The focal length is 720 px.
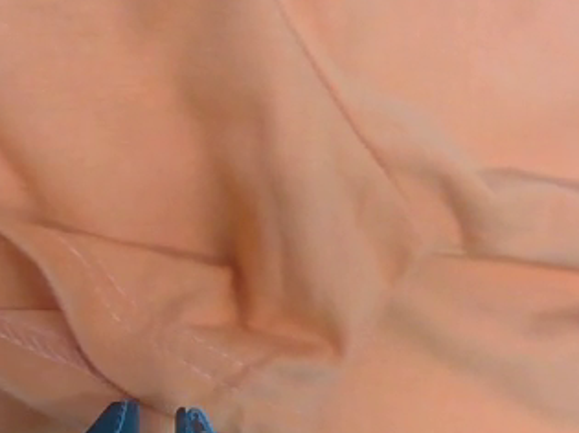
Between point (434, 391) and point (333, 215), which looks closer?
point (333, 215)

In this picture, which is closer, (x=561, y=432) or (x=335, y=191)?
(x=335, y=191)

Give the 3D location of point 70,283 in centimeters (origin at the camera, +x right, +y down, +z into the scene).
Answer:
(-4.9, 1.5, 15.6)

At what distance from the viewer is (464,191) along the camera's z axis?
8.13 inches

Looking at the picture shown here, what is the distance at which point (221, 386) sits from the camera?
0.166 metres

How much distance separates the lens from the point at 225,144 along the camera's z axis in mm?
175

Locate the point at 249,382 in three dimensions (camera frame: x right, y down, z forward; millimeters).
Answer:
(-10, 40, 169)

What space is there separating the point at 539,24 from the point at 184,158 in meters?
0.123

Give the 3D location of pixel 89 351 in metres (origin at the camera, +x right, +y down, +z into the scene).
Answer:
(-0.045, 0.030, 0.155)

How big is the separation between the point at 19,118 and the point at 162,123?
0.034m

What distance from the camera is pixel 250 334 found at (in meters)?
0.175

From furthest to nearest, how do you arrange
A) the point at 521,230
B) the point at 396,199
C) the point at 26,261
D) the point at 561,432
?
the point at 561,432 → the point at 521,230 → the point at 396,199 → the point at 26,261

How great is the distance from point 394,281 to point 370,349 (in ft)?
0.091

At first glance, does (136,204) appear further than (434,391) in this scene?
No

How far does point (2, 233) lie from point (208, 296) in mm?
51

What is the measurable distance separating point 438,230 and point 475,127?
36mm

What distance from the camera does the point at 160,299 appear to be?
0.549ft

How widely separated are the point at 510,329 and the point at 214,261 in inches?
4.24

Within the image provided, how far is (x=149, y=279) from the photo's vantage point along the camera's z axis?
0.168 metres

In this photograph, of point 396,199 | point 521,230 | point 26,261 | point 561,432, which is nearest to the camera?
point 26,261

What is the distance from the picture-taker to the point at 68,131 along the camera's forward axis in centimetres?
16.6

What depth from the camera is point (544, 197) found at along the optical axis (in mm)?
220

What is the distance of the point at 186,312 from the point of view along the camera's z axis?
0.558 feet
